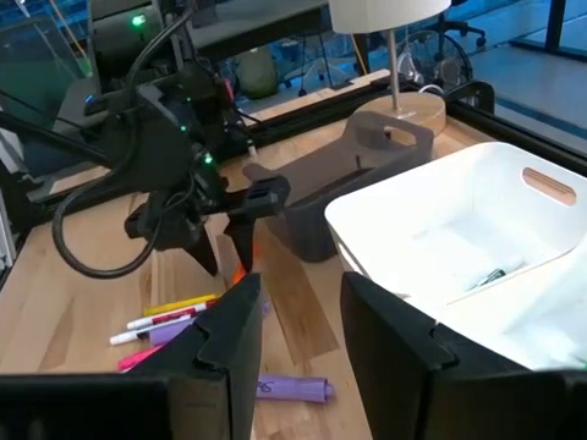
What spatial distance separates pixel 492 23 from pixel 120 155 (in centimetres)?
411.8

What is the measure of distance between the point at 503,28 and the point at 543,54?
0.654 m

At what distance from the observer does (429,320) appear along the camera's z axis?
7.7 centimetres

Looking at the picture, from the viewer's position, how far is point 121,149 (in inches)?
11.41

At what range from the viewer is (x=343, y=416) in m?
0.296

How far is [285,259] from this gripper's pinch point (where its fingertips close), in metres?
0.344

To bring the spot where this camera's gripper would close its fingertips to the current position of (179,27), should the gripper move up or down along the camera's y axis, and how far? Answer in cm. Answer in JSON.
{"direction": "up", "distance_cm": 18.0}

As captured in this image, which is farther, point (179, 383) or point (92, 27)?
point (92, 27)

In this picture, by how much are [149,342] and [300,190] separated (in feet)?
0.874

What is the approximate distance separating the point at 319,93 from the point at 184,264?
1.694ft

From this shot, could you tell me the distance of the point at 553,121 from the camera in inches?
85.70

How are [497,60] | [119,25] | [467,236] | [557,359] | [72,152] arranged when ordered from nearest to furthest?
[557,359] < [119,25] < [467,236] < [72,152] < [497,60]

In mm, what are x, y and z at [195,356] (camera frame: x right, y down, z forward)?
(-16, 22, 62)

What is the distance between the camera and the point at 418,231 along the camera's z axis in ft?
1.410

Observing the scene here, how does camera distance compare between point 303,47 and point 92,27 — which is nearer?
point 92,27

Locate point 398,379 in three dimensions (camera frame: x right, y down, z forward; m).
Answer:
(0.018, 0.028, 0.071)

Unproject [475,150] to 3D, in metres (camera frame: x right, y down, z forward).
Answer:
(0.178, -0.068, 0.402)

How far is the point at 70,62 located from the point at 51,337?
2.537 m

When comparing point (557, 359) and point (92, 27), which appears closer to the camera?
point (557, 359)

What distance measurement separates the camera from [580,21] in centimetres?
316.0

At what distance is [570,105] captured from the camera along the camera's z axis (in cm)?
228.0

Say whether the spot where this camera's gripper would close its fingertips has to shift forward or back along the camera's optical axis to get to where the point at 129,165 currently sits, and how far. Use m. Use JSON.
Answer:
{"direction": "forward", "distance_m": 0.183}

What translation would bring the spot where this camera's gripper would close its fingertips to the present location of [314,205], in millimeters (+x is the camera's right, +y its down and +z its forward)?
(17, -32, 278)

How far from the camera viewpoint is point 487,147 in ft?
1.314

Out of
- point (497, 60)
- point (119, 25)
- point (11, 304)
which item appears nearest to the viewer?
point (119, 25)

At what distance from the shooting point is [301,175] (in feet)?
1.737

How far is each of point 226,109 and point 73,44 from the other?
91.60 inches
